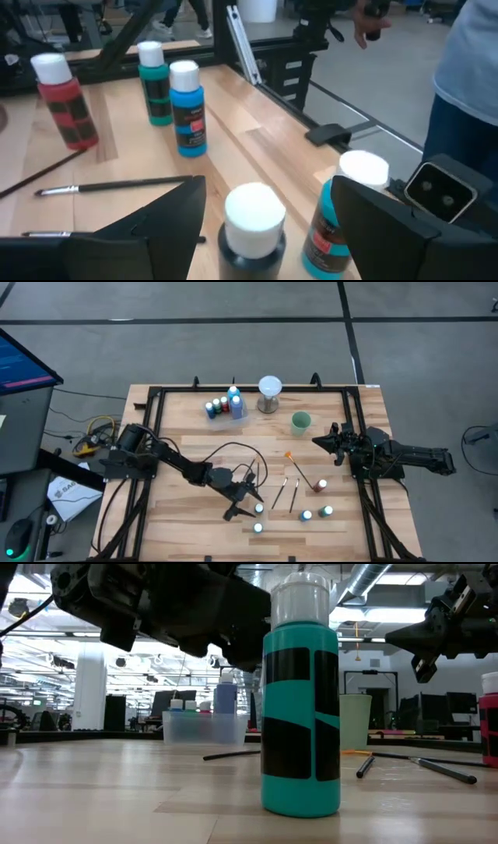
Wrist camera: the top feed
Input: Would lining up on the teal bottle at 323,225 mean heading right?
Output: yes
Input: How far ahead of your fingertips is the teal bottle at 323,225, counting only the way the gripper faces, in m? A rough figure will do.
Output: 0.03 m
